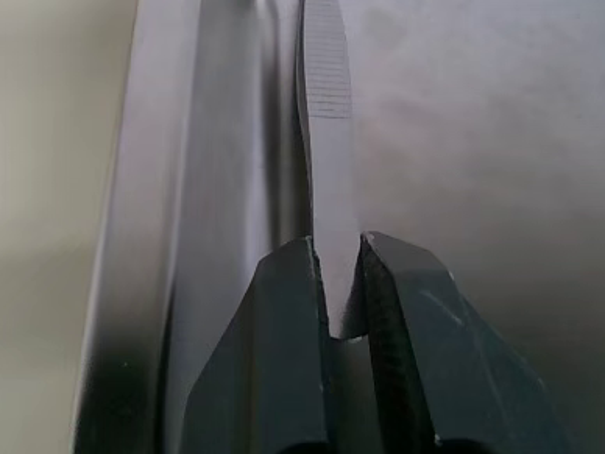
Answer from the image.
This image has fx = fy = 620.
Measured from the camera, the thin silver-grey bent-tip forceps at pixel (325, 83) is 12 cm away.
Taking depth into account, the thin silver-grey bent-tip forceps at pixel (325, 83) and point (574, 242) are 6 cm apart.
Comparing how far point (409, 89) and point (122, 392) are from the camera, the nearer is point (122, 392).
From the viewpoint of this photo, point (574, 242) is 13 cm away.
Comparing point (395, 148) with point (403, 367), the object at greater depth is point (395, 148).
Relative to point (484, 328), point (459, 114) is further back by 7 cm.
